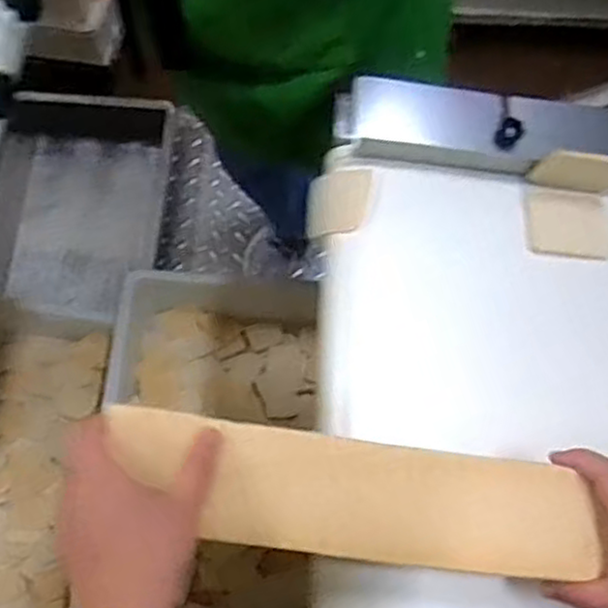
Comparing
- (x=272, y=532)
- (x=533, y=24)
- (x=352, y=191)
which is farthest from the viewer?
(x=533, y=24)

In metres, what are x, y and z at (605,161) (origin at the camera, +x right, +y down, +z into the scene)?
(0.256, -0.120, 0.621)

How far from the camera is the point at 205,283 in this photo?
1.29 meters

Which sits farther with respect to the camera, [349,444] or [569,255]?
[569,255]

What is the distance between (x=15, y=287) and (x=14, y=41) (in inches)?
37.10

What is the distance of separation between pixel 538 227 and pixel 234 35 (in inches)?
13.99

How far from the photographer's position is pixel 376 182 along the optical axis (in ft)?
2.03

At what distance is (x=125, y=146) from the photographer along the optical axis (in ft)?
5.27

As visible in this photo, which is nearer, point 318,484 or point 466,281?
point 318,484

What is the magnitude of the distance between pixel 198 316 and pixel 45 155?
62.2cm

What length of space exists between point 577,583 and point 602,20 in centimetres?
156.9

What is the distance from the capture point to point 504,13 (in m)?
1.77

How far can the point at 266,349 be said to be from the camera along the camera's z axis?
1.24 m

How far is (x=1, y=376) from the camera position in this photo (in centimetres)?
137.1

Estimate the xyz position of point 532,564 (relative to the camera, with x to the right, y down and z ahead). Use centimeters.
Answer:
(15.2, 17.3, 46.0)

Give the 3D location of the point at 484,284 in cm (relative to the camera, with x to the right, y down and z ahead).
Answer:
(16.4, -1.7, 65.7)

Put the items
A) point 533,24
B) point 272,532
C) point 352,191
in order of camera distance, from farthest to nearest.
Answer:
point 533,24 > point 352,191 > point 272,532

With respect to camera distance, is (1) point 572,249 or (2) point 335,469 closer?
(2) point 335,469

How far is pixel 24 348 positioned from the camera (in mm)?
1386

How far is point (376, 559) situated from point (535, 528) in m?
0.11

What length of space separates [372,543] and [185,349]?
820 millimetres

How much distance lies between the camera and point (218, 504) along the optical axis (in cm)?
44.6

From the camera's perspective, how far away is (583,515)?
1.509 feet
